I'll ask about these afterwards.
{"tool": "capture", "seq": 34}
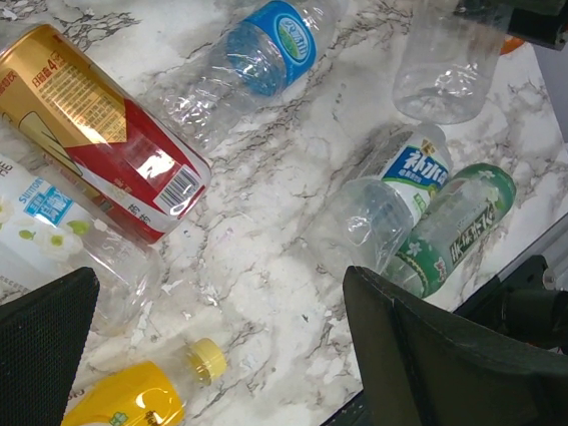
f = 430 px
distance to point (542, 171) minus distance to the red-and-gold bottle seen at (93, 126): 39 centimetres
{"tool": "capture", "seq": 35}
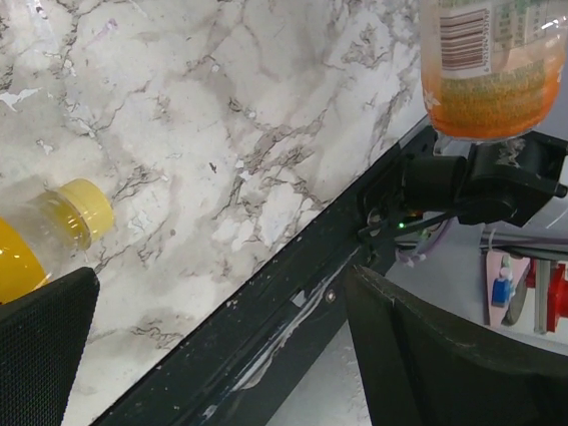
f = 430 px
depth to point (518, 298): 134 centimetres
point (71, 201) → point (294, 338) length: 25 centimetres
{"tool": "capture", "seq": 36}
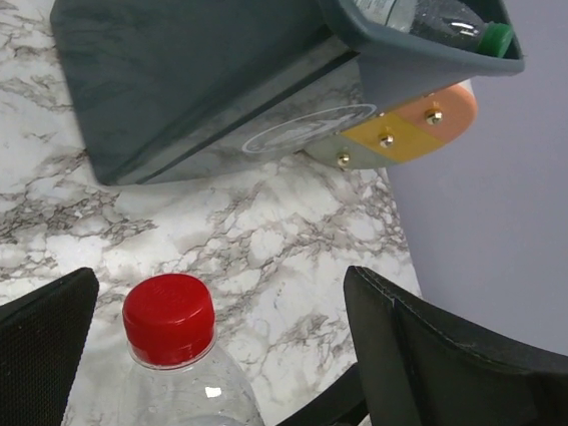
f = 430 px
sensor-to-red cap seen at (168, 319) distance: 14 centimetres
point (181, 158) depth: 40 centimetres
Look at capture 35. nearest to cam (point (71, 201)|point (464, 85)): Point (71, 201)
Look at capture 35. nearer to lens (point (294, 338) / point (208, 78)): Point (208, 78)
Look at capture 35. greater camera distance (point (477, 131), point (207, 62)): Point (207, 62)
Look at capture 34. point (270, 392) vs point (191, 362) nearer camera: Point (191, 362)
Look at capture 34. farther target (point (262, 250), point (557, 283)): Point (557, 283)
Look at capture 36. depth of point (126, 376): 42 centimetres
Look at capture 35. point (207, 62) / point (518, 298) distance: 133 centimetres
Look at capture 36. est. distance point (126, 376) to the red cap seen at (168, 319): 33 centimetres
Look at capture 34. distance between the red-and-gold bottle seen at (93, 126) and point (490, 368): 24 centimetres
